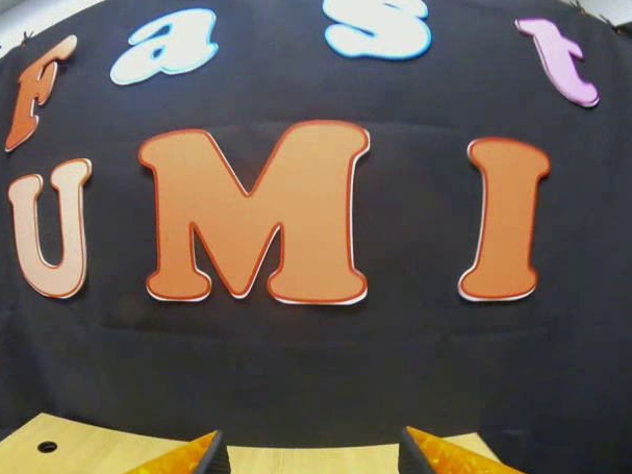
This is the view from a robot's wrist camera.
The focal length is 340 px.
pixel (159, 202) z-depth = 48.4 centimeters
pixel (388, 428) ↔ pixel (151, 153) distance = 70.7 centimeters
pixel (329, 352) depth estimate = 49.6 centimeters
pixel (151, 153) camera depth = 48.6 centimeters
true distance pixel (161, 259) to pixel (159, 202) = 10.4 centimeters
